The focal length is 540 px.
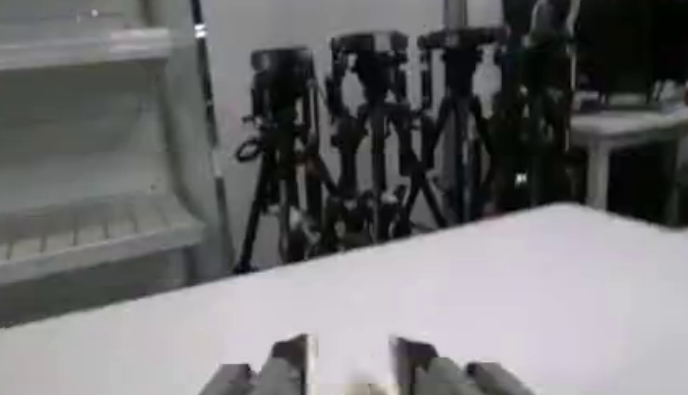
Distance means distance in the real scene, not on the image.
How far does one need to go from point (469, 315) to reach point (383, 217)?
0.893 m

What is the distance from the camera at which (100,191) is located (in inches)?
51.01

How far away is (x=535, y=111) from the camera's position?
1567mm

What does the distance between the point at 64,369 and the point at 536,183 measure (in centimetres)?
136.5

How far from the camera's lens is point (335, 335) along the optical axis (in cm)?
47.6

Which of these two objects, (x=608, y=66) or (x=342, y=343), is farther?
(x=608, y=66)

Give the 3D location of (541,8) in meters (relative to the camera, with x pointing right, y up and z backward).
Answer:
(0.655, 0.626, -1.845)

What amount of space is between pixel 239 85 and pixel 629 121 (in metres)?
1.208

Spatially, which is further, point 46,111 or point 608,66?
point 608,66

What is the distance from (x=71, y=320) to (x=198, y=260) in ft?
2.709

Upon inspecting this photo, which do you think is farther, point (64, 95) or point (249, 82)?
point (249, 82)

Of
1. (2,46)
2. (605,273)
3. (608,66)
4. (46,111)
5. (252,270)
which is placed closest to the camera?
(605,273)

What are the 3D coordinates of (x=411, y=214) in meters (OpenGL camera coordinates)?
(0.207, -0.055, -1.704)

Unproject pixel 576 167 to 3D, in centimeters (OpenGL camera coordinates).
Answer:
(63.2, 8.1, -150.5)

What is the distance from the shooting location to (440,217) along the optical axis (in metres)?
1.555

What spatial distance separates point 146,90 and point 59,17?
9.75 inches

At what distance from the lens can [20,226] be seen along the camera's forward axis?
3.678 ft

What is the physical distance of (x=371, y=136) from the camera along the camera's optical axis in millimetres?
1406

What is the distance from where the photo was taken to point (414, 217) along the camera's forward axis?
5.588 ft

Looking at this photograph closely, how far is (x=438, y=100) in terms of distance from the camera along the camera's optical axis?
1632 mm

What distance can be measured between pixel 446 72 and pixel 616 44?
690 millimetres

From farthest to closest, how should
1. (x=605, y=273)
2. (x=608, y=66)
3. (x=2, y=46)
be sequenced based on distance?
(x=608, y=66) → (x=2, y=46) → (x=605, y=273)

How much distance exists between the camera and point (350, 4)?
1732 millimetres
